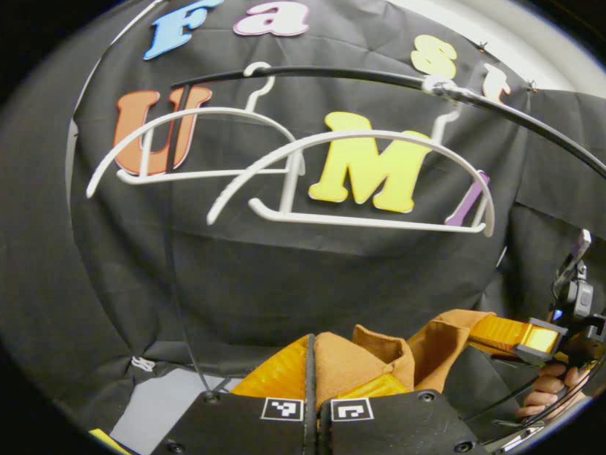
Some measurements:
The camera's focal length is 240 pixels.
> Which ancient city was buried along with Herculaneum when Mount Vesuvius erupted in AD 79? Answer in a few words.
Pompeii
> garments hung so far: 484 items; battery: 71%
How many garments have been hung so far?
484 items
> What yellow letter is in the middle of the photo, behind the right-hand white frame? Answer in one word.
M
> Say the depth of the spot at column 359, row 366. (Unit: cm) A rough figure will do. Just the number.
9
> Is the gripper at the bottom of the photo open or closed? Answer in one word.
Closed
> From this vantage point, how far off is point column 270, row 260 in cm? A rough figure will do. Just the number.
67
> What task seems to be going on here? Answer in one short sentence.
A piece of brown fabric is being handled near white clothes hangers on a rail.
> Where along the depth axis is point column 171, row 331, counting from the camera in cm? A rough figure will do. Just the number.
79
